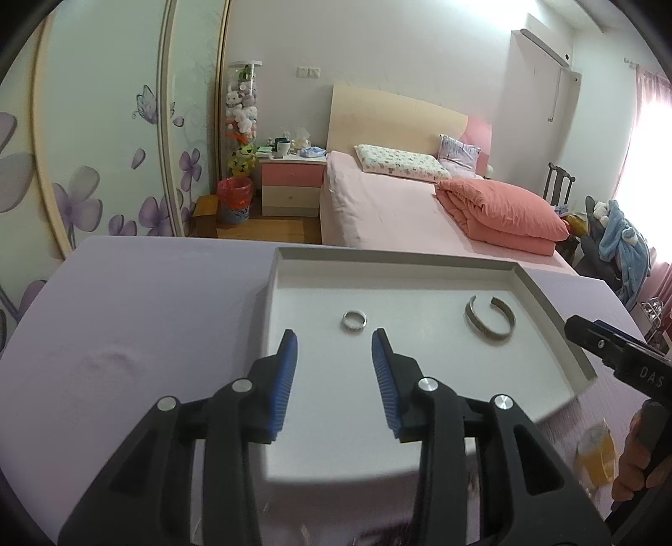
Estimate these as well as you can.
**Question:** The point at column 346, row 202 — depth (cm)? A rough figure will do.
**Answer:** It's 121 cm away.

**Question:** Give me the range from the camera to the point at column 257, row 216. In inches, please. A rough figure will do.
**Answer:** Looks like 75 in.

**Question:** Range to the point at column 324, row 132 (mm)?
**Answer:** Its depth is about 1859 mm.

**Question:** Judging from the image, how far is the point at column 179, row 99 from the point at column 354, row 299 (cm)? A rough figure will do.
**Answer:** It comes to 153 cm.

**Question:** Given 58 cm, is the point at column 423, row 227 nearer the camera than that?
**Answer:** No.

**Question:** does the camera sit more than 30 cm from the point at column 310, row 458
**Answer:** No.

